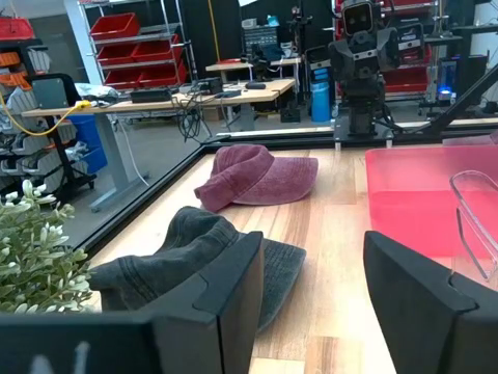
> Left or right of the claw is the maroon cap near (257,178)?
Left.
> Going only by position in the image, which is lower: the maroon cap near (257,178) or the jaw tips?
The jaw tips are lower in the image.
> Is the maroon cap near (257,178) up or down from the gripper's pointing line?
Shift down.
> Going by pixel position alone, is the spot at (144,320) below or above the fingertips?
The spot at (144,320) appears below the fingertips in the image.
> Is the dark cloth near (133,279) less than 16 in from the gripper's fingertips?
Yes.
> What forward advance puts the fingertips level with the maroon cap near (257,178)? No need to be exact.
41 cm more.
